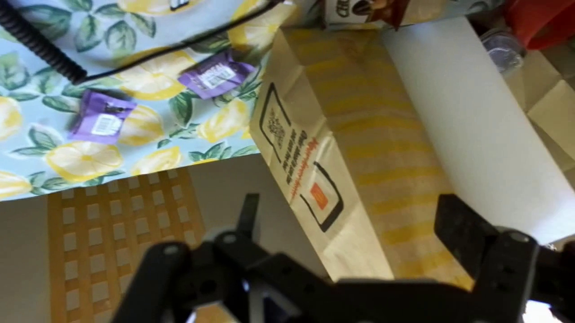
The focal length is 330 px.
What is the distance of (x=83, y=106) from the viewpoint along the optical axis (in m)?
0.314

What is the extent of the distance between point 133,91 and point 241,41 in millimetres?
119

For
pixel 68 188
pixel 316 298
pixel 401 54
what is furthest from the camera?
pixel 68 188

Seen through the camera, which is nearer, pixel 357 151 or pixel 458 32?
pixel 357 151

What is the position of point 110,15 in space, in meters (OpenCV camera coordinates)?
(-0.141, -0.116, 0.261)

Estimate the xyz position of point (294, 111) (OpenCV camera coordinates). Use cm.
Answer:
(0.6, -5.1, 33.0)

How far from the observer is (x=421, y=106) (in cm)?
34.9

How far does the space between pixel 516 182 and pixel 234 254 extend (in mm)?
308

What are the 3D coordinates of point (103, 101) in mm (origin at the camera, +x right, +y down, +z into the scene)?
(-180, -60, 319)

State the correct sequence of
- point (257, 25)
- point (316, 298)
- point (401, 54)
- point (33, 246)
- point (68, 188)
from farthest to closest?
point (33, 246) → point (68, 188) → point (401, 54) → point (257, 25) → point (316, 298)

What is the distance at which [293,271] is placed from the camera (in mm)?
90

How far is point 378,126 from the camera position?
0.304 meters

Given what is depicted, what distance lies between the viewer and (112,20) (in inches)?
10.43

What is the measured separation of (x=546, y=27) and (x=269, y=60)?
41.0 centimetres

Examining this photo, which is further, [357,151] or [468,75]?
[468,75]

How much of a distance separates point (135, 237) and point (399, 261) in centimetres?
68.7

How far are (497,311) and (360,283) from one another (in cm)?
3.4

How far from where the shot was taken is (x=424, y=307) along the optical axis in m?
0.085

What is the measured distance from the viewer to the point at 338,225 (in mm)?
317

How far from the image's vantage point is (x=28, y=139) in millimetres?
332

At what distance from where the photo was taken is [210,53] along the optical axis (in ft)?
1.067

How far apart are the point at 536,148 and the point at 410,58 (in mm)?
154

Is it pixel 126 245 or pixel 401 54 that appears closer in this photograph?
pixel 401 54
